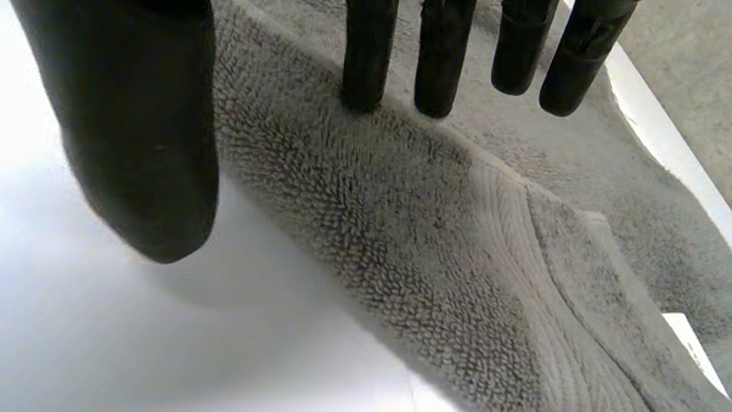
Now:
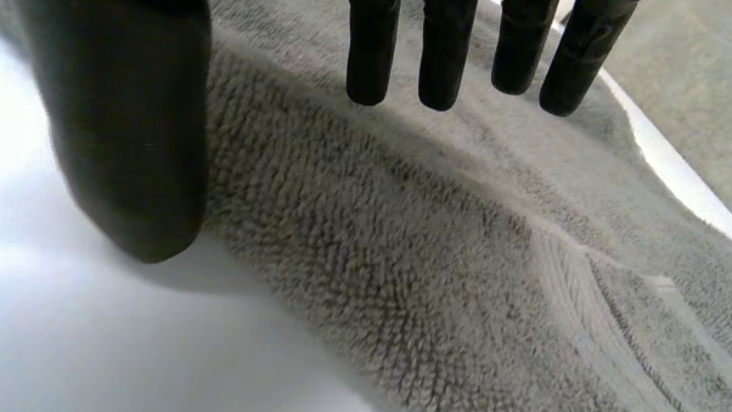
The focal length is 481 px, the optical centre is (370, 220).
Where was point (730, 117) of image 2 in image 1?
[711, 69]
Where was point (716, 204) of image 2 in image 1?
[686, 154]
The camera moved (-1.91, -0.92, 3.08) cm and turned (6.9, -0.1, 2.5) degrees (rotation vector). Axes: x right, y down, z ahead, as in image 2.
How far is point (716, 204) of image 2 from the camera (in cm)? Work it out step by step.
Match in image 1: (686, 154)
Lens distortion: small
With the camera's turn undone = (686, 154) rotated by (-6.9, 0.1, -2.5) degrees = (682, 199)
Disparity in x = 682 − 716 = -34 px
Pixels from centre = 682 − 370 = 312 px
Depth = (focal length × move right − pixels from centre × move ahead) / disparity = (481 × (-1.91) − 312 × 3.08) / (-34) = (-918.71 − 960.96) / (-34) = -1879.67 / (-34) = 55.3 cm
